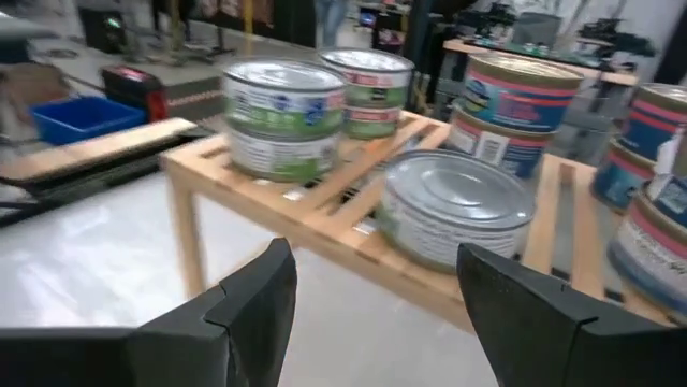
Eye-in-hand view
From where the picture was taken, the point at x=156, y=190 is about 21.0 in away.
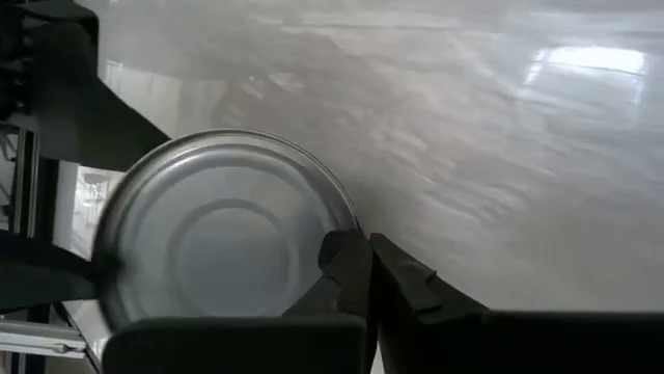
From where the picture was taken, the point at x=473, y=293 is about 4.5 in away.
